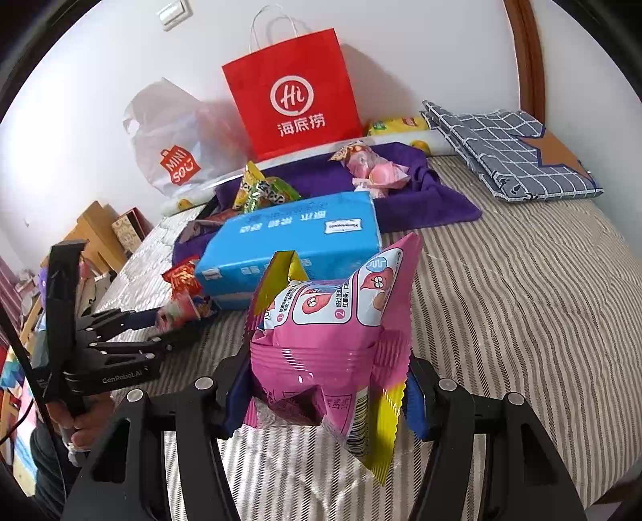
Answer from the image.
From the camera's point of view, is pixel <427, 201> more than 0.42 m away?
no
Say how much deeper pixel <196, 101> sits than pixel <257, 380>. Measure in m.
about 0.296 m
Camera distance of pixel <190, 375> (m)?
about 0.180 m
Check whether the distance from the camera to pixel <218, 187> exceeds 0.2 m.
yes
